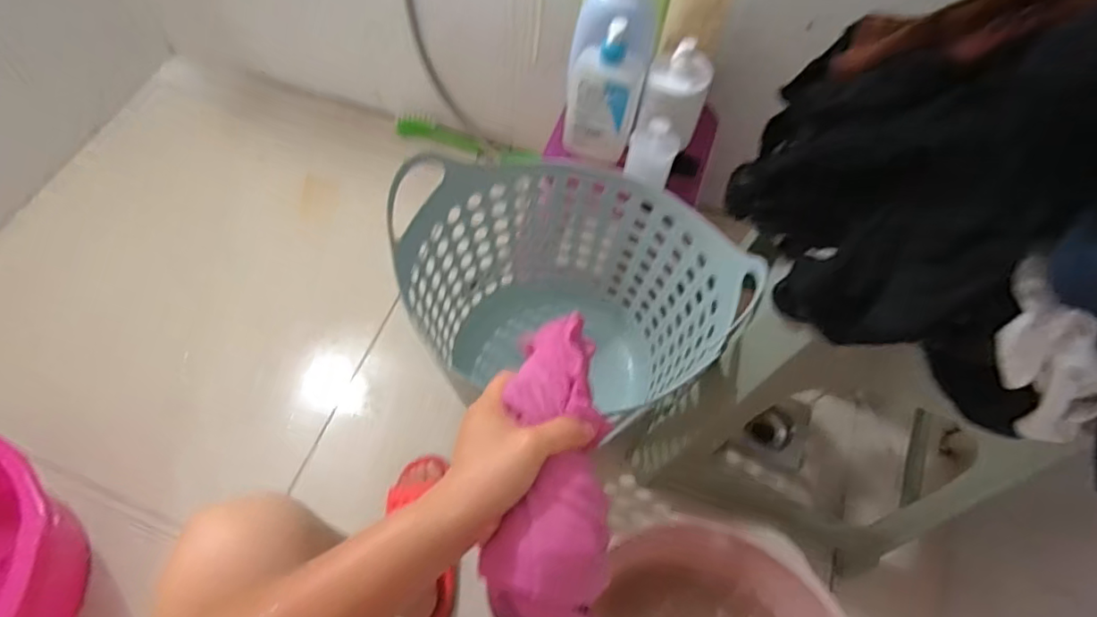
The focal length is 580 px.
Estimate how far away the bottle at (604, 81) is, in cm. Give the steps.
Edges: (622, 16), (585, 161)
Actual span ≈ 19.9 cm
Apparent span = √((622 − 585)² + (161 − 16)²) = 150 px
Distance from the camera = focal length × actual span / apparent span = 580 × 19.9 / 150 = 76.9 cm
